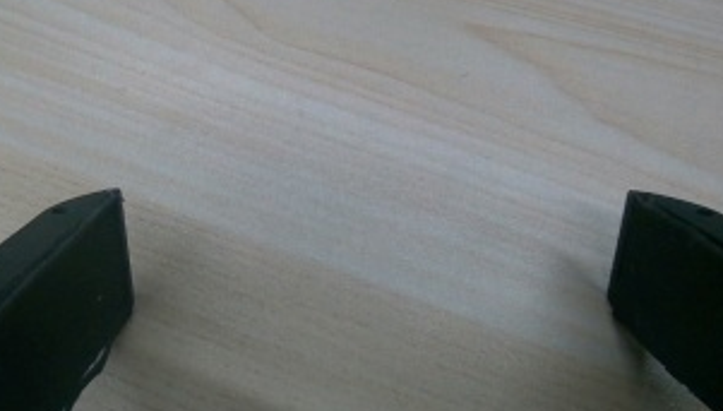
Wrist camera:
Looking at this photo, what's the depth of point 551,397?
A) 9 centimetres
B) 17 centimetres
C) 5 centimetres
A
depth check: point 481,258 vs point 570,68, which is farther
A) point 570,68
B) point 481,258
A
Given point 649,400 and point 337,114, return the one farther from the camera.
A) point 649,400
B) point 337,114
B
